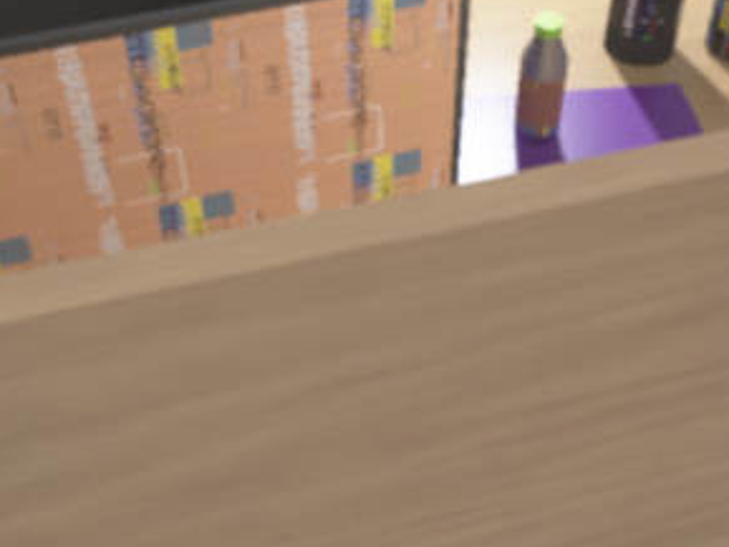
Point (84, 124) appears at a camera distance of 30.7 inches.
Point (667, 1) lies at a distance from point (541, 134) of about 9.1 inches.
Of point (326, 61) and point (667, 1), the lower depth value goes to point (326, 61).
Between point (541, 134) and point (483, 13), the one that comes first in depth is point (541, 134).
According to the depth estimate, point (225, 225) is 34.8 inches from the camera.
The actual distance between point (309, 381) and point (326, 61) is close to 18.3 inches.
